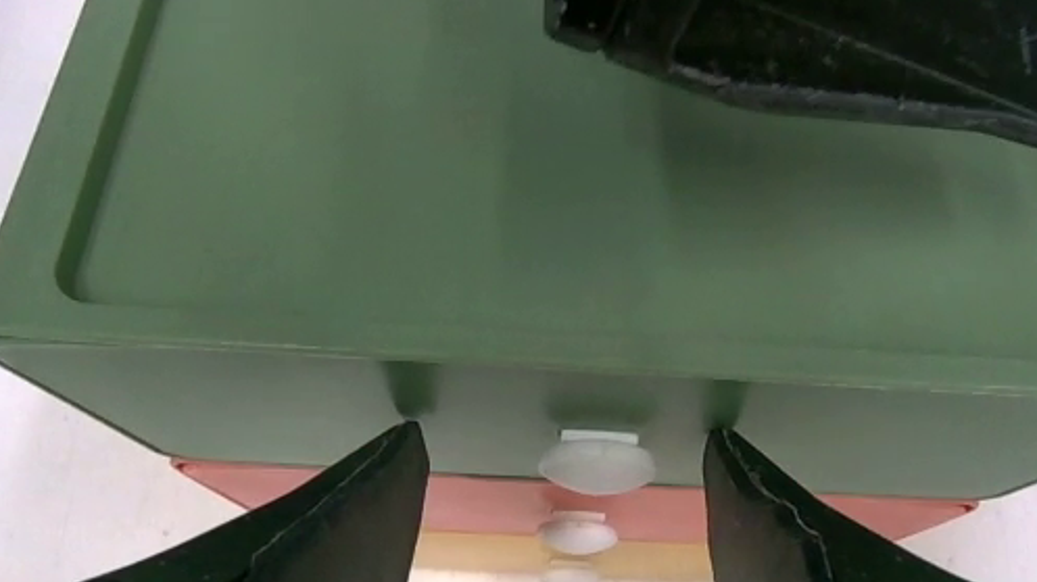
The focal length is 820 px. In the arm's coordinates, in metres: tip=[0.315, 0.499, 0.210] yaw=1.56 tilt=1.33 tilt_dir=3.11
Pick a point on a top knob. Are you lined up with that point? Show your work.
Top knob: at (597, 464)
Where the gripper would land, going straight down: (562, 447)
Offset right in the image ≈ 0.006 m
Offset up in the image ≈ -0.003 m
Image right, in the arm's axes = (cos(yaw), sin(yaw)) = (cos(1.56), sin(1.56)) = (0.011, 1.000)
Image up, in the arm's axes = (-sin(yaw), cos(yaw)) = (-1.000, 0.011)
Move = offset right * image right + offset up * image up = 0.006 * (0.011, 1.000) + (-0.003) * (-1.000, 0.011) = (0.003, 0.006) m
Goal = tip + move = (0.315, 0.499) + (0.003, 0.006) = (0.318, 0.505) m
Length of the move = sqrt(0.003^2 + 0.006^2) = 0.007 m
Lined up (within 0.02 m)? 0.007 < 0.02, so yes
